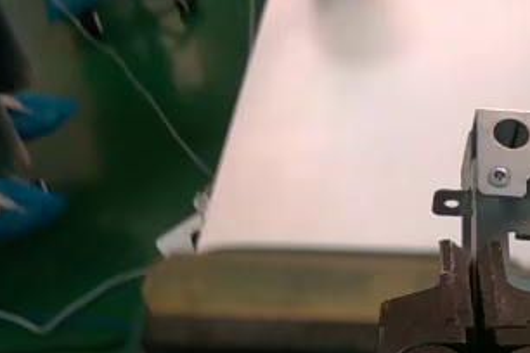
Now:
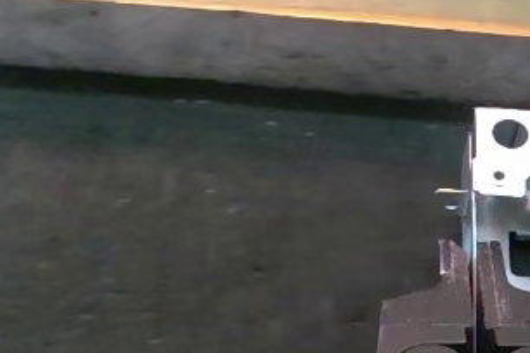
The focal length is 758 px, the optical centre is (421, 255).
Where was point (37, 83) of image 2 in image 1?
out of view
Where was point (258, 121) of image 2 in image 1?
out of view
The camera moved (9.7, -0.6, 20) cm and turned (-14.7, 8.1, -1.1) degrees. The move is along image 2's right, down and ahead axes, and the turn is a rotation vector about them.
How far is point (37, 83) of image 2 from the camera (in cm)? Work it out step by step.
In image 1: out of view, so can't triangulate
Estimated depth ≈ 17.8 cm
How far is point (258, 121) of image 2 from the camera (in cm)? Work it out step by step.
In image 1: out of view, so can't triangulate
Estimated depth ≈ 18.0 cm
